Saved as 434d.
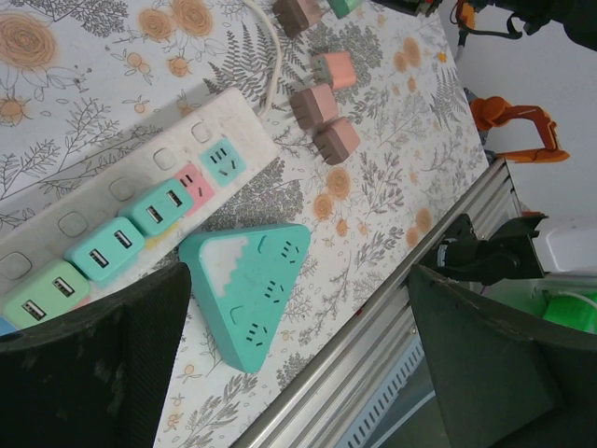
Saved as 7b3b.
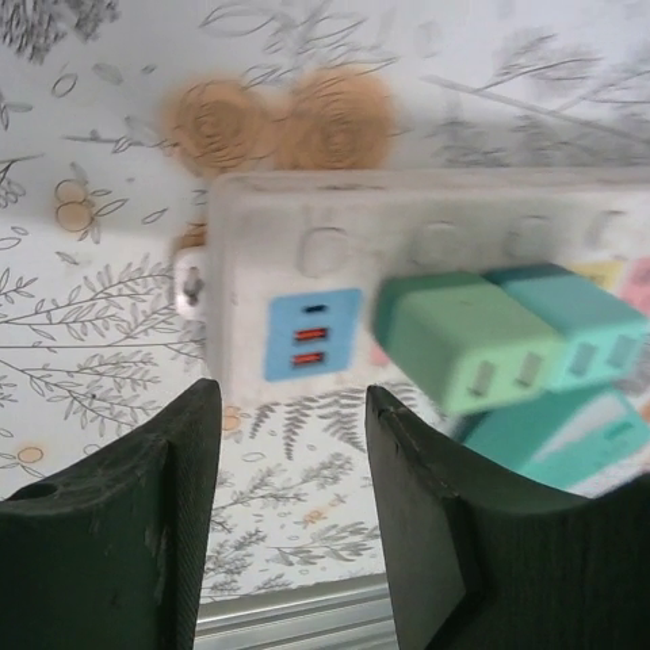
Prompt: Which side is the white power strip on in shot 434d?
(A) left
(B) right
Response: A

